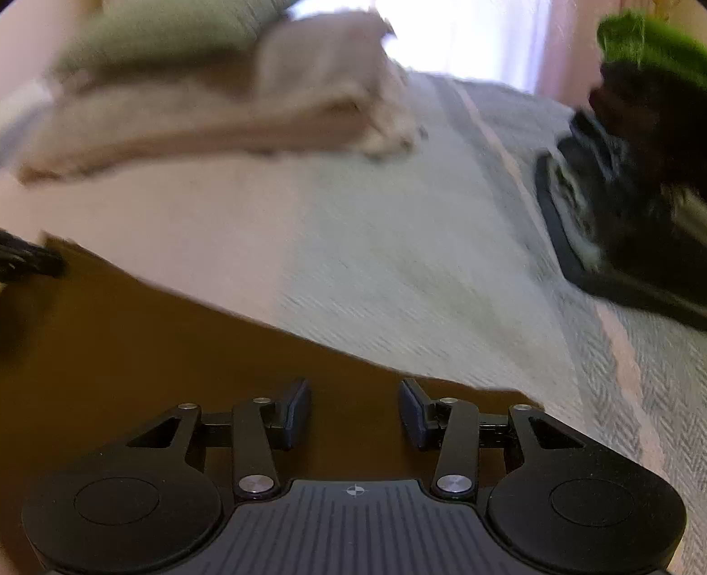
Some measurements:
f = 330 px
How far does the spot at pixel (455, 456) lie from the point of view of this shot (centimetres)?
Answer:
It's roughly 6.5 cm from the lens.
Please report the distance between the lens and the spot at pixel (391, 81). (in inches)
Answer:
Its depth is about 16.1 in.
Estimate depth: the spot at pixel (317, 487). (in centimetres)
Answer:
Maybe 5.5 cm.
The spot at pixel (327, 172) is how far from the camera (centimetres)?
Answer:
Roughly 37.1 cm.
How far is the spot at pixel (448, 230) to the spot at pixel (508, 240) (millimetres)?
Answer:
Close to 61 mm.
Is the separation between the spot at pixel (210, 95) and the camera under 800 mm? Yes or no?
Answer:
Yes
